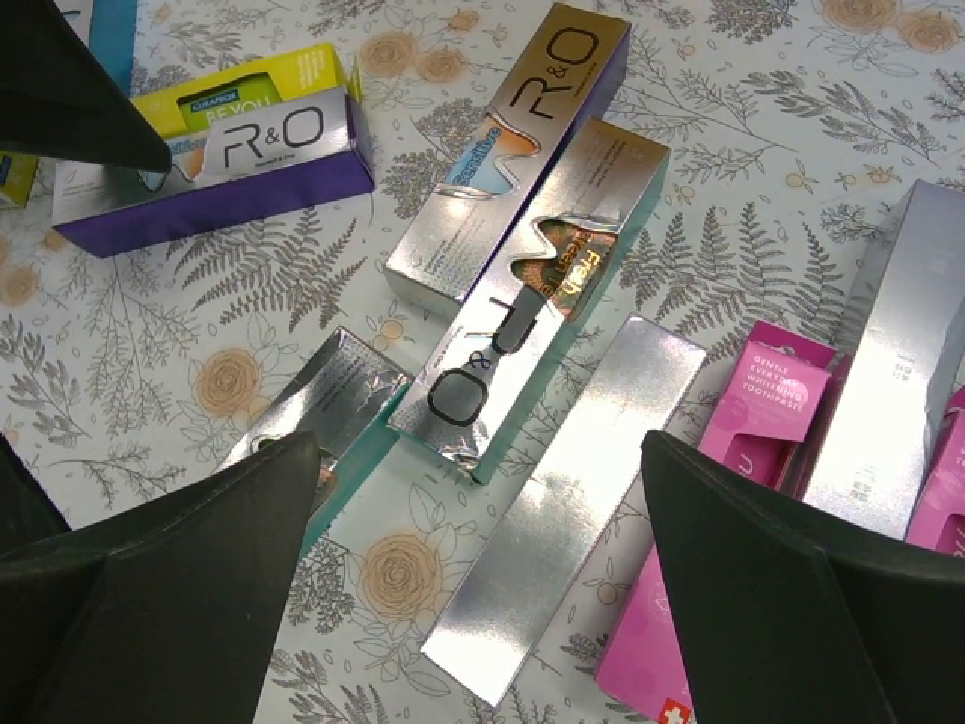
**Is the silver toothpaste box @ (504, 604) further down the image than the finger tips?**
Yes.

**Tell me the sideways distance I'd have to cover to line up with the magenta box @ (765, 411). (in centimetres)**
right 12.0

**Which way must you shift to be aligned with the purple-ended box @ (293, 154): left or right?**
left

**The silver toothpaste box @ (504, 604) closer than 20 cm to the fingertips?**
Yes.

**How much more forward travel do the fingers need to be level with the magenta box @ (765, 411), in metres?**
0.066

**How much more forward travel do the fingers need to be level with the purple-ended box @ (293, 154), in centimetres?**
21.7

